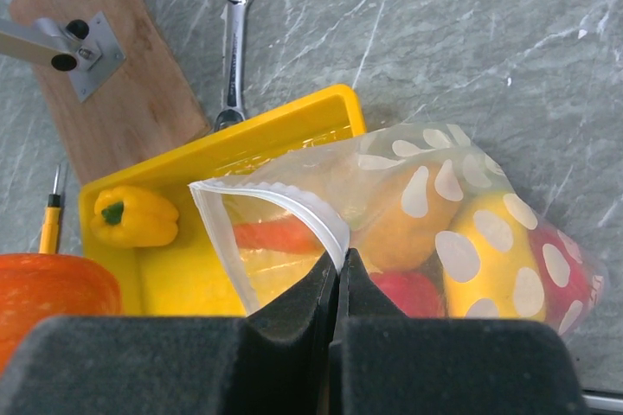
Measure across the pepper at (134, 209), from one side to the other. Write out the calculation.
Actual span ≈ 6.9 cm
Opposite edges: (134, 186), (134, 247)
Apparent span = 247 − 186 = 61 px
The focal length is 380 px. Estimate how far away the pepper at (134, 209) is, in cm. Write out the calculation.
Depth = focal length × actual span / apparent span = 380 × 6.9 / 61 = 43.0 cm
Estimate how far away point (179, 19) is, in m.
0.511
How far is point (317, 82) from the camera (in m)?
0.431
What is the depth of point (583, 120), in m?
0.337
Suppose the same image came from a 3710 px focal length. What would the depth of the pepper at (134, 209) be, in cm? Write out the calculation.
Depth = focal length × actual span / apparent span = 3710 × 6.9 / 61 = 419.7 cm
